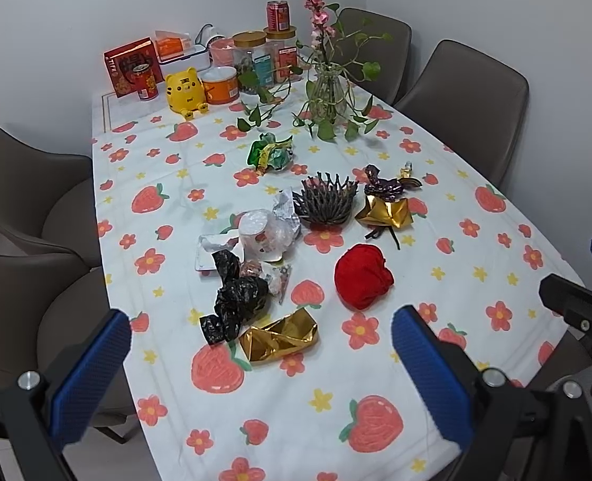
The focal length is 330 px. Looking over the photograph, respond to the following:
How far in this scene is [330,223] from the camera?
0.535 metres

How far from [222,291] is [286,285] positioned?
10.3cm

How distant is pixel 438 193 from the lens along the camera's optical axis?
61.1 centimetres

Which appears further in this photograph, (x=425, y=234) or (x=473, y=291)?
(x=425, y=234)

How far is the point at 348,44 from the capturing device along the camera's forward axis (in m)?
1.210

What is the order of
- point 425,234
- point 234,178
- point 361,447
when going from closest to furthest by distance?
point 361,447 → point 425,234 → point 234,178

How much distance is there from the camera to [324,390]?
393mm

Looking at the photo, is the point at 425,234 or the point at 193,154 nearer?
the point at 425,234

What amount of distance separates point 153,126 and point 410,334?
2.863 ft

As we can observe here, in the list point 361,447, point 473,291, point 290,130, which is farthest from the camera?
point 290,130

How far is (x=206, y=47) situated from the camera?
98.8 centimetres

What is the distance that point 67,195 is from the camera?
41.02 inches

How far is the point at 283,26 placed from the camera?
2.534 feet

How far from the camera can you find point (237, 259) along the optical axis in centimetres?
46.5

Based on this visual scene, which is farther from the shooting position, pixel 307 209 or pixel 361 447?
pixel 307 209

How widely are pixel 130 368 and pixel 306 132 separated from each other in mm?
614

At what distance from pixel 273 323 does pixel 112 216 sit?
40.1 cm

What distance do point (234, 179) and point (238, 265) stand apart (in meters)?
0.240

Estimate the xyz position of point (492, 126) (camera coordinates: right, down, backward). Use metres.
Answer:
(0.690, -0.375, -0.917)

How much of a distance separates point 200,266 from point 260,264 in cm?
9.3

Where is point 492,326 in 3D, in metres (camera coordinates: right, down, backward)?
(0.315, 0.139, -0.434)

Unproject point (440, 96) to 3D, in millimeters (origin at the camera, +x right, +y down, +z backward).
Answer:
(540, -507, -1014)

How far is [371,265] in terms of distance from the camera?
16.86 inches
